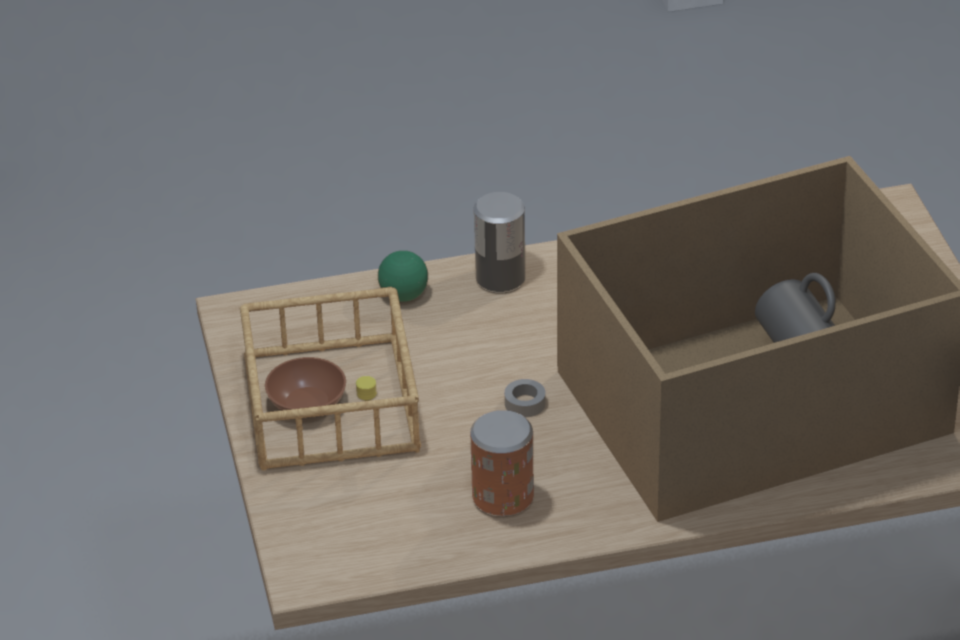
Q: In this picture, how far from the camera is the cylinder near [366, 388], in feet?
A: It's 11.2 ft away.
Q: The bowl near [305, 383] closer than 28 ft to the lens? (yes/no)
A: Yes
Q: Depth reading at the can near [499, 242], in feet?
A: It's roughly 11.6 ft from the lens.
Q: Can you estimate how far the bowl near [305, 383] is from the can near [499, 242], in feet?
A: My estimate is 1.0 ft.
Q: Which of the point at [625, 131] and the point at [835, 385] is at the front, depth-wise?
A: The point at [835, 385], it seems.
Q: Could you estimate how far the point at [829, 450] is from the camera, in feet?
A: Maybe 10.8 ft.
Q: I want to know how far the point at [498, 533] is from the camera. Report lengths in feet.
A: It's 10.6 ft away.
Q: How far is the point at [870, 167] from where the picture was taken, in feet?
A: The camera is 16.9 ft from the point at [870, 167].
